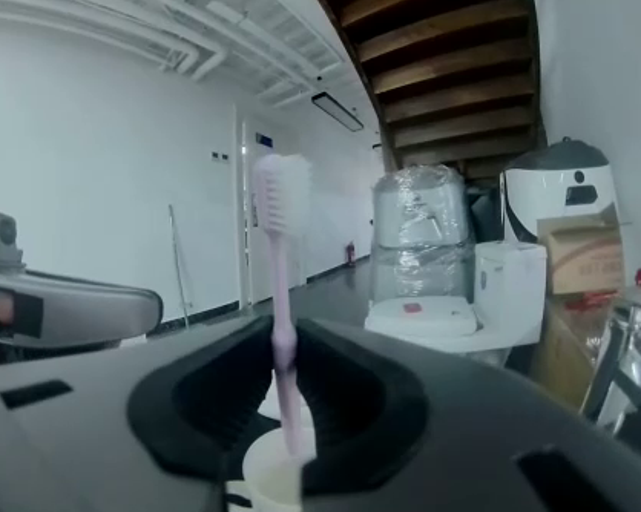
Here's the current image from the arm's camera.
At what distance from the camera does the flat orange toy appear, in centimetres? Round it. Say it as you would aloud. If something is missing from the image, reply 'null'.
null

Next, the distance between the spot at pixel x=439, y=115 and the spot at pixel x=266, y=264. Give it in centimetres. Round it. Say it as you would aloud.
two hundred nine centimetres

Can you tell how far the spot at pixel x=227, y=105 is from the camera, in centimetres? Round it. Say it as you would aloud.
one hundred eighty centimetres

